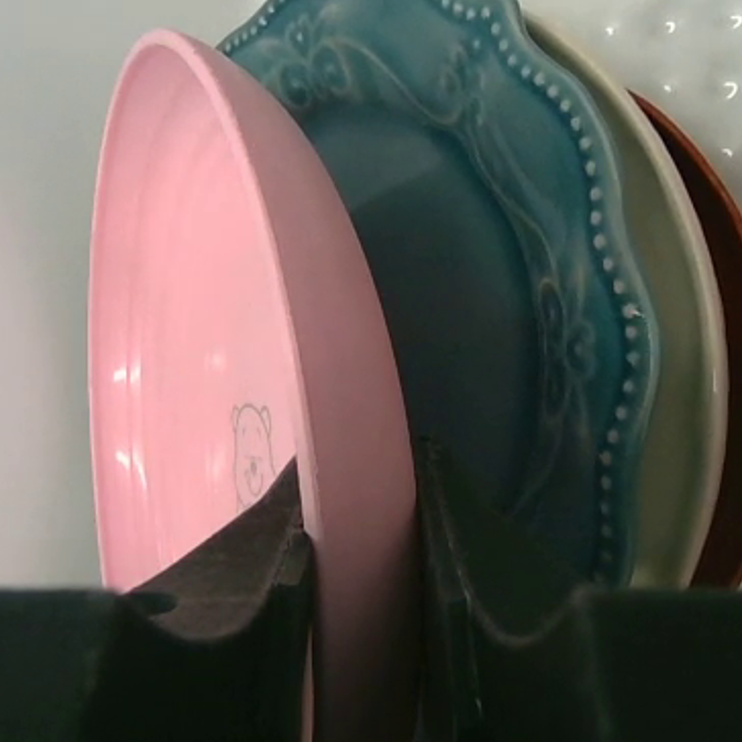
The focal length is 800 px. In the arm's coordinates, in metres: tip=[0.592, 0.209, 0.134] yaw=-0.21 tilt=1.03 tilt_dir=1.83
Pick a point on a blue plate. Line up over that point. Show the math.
Blue plate: pixel (467, 153)
Going straight down, the gripper lands at: (601, 416)
Error right in the picture ≈ 0.005 m (measured parallel to the ground, though from here the point appears left of the landing spot)
Error up in the picture ≈ 0.060 m
Picture right, in the arm's axes = (cos(yaw), sin(yaw)) = (cos(-0.21), sin(-0.21)) = (0.978, -0.208)
Picture up, in the arm's axes = (-sin(yaw), cos(yaw)) = (0.208, 0.978)
Move = error right × picture right + error up × picture up = 0.005 × (0.978, -0.208) + 0.060 × (0.208, 0.978) = (0.017, 0.058) m
New position = tip + move = (0.592, 0.209) + (0.017, 0.058) = (0.609, 0.267) m
Distance to move = √(0.017² + 0.058²) = 0.060 m
Lined up already (within 0.02 m)? 0.060 ≥ 0.02, so no
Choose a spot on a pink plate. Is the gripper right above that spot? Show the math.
Pink plate: pixel (190, 292)
Going straight down, the gripper lands at: (601, 416)
Error right in the picture ≈ -0.084 m
Error up in the picture ≈ 0.035 m
Picture right, in the arm's axes = (cos(yaw), sin(yaw)) = (cos(-0.21), sin(-0.21)) = (0.978, -0.208)
Picture up, in the arm's axes = (-sin(yaw), cos(yaw)) = (0.208, 0.978)
Move = error right × picture right + error up × picture up = -0.084 × (0.978, -0.208) + 0.035 × (0.208, 0.978) = (-0.075, 0.052) m
New position = tip + move = (0.592, 0.209) + (-0.075, 0.052) = (0.517, 0.261) m
Distance to move = √((-0.075)² + 0.052²) = 0.091 m
Lined up (within 0.02 m)? 0.091 ≥ 0.02, so no
